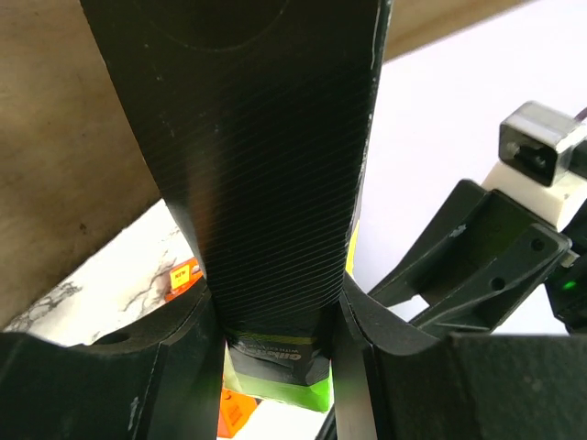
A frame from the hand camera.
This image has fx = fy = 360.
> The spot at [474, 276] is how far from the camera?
226 mm
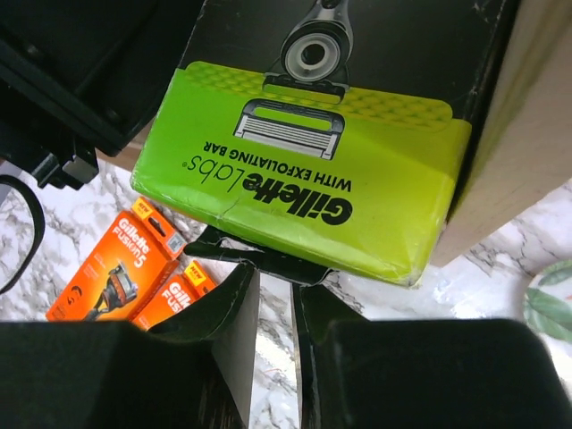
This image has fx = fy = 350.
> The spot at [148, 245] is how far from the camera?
414 mm
